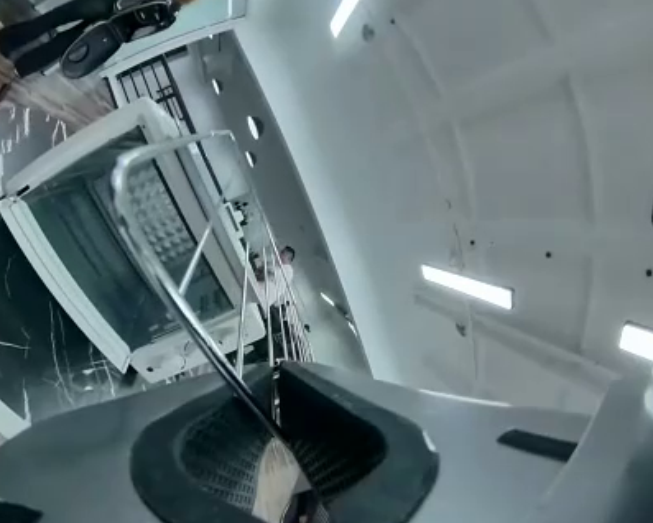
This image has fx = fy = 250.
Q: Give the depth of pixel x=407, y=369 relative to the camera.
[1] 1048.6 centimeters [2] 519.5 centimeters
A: 2
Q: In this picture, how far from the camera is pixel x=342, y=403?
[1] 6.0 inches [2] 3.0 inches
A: 2
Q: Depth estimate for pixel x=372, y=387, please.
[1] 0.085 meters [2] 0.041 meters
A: 1
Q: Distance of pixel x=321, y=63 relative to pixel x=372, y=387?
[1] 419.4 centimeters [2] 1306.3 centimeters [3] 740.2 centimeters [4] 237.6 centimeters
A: 1
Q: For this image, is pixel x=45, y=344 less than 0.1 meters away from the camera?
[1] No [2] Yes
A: 1
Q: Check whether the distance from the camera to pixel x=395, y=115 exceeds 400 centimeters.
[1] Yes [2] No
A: 2
